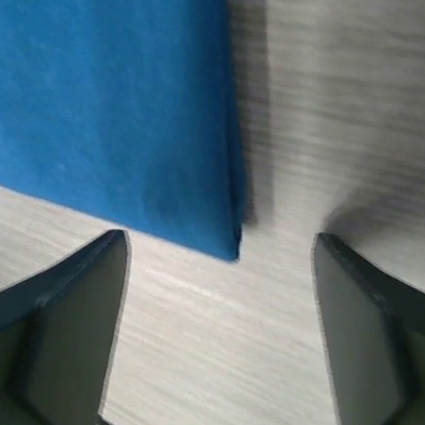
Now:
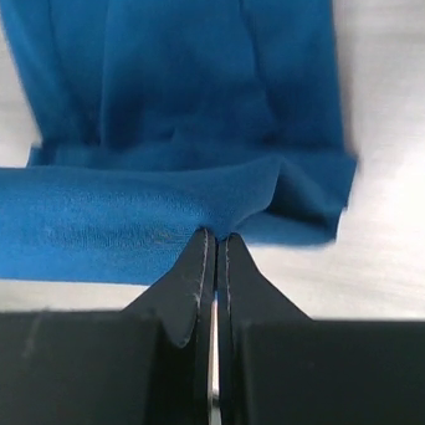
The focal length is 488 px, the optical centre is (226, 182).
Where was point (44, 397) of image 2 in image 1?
on the gripper
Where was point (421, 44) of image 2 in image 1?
out of view
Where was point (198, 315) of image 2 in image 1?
on the gripper
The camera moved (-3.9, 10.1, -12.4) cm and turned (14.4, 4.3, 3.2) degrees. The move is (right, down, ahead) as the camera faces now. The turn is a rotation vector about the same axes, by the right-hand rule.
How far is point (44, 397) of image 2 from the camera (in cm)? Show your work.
Match in image 1: it moves with the camera, so can't triangulate
Depth by eye: about 3.1 cm
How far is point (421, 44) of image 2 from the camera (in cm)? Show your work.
Match in image 1: out of view, so can't triangulate
Depth by eye: about 24.0 cm
